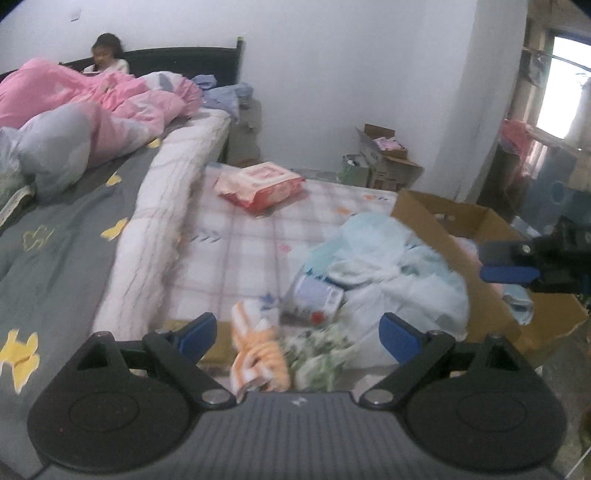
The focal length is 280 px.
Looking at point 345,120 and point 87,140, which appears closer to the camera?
point 87,140

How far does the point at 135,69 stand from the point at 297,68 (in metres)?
1.16

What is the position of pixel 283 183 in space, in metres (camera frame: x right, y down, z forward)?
(-0.027, -0.144, 0.573)

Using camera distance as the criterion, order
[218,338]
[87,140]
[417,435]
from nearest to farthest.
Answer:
1. [417,435]
2. [218,338]
3. [87,140]

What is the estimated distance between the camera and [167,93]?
828 mm

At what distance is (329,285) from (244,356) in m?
0.14

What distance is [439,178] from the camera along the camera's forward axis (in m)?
1.59

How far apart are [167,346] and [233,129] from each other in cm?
201.7

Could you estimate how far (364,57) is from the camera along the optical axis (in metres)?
1.58

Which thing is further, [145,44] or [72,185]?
[145,44]

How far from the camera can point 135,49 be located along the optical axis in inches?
51.24

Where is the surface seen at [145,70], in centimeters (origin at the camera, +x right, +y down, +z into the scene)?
(-104.8, -125.5, 138.5)

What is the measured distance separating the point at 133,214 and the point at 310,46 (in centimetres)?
179.9

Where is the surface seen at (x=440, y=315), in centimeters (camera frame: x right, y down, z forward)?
(16.3, 7.3, 27.7)

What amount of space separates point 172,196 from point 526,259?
47.6 cm

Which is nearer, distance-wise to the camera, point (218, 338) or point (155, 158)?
point (218, 338)

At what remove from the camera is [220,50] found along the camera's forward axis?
142.5 cm

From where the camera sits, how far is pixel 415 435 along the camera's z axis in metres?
0.04

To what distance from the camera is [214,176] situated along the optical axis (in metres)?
0.64

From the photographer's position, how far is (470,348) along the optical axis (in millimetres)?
79

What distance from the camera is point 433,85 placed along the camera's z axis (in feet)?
4.72

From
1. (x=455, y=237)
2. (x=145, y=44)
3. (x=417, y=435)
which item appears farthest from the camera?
(x=145, y=44)

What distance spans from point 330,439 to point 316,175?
6.743 ft
